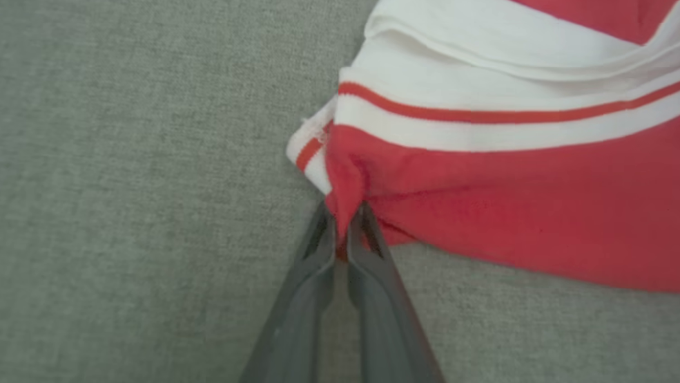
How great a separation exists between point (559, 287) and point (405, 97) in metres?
0.077

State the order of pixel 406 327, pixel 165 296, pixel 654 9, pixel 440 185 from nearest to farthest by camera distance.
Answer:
pixel 406 327, pixel 165 296, pixel 440 185, pixel 654 9

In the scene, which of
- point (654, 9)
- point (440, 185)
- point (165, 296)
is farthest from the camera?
point (654, 9)

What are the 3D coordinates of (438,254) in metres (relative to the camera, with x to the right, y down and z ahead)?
(0.029, 0.018, 0.101)

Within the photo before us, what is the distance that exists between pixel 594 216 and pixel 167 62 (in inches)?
5.98

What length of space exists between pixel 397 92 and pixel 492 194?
46 millimetres

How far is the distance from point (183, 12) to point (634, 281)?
7.07 inches

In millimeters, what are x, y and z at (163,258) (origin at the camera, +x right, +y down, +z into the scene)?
(-46, 17, 88)

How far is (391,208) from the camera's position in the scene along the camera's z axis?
10.2cm

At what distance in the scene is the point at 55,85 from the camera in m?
0.098

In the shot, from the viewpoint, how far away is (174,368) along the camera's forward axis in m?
0.081

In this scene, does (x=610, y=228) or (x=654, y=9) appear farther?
(x=654, y=9)

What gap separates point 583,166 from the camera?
0.117 meters

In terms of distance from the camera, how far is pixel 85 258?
85 mm

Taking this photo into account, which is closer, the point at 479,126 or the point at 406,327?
the point at 406,327

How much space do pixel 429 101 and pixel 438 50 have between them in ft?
0.074

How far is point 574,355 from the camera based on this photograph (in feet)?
0.322

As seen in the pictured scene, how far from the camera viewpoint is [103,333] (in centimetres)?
8.1

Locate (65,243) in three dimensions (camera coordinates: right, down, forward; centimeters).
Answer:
(-7.1, 1.3, 8.5)

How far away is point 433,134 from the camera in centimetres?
11.1

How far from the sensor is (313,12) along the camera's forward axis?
4.88 inches

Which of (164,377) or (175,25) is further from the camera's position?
(175,25)

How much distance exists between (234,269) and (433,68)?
0.318ft
